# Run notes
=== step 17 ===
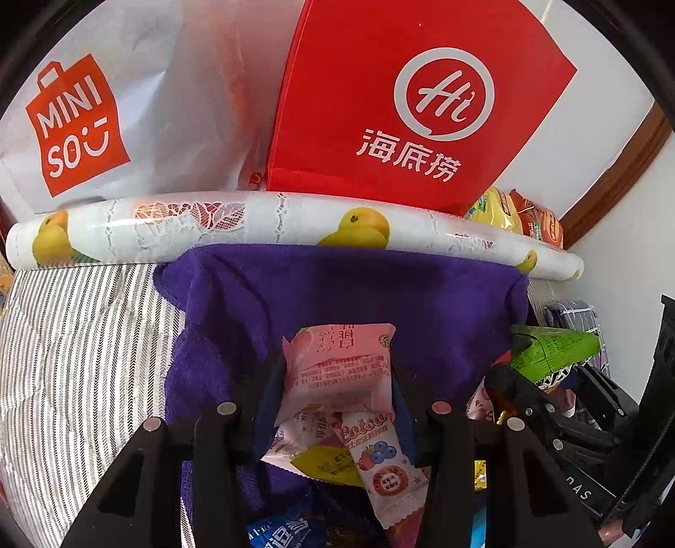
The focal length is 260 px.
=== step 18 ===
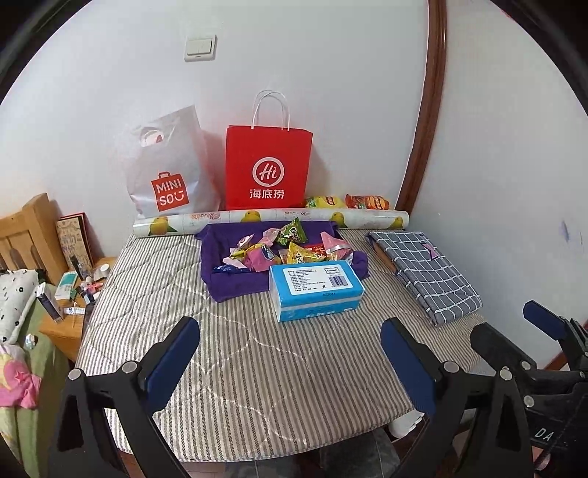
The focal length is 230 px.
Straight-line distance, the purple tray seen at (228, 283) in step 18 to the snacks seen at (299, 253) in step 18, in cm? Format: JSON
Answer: {"result_cm": 15.3}
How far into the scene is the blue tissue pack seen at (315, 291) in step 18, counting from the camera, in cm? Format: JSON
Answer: {"result_cm": 36.8}
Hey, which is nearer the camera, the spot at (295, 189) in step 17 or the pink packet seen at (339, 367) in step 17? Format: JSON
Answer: {"result": "pink packet seen at (339, 367) in step 17"}
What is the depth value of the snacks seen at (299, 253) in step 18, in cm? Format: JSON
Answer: {"result_cm": 45.4}
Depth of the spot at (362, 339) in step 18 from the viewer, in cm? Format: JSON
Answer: {"result_cm": 36.1}
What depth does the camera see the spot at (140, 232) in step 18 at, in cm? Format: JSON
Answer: {"result_cm": 50.1}
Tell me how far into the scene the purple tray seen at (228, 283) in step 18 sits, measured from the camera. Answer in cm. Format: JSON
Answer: {"result_cm": 39.7}
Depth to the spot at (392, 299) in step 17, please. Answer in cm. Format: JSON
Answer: {"result_cm": 21.4}
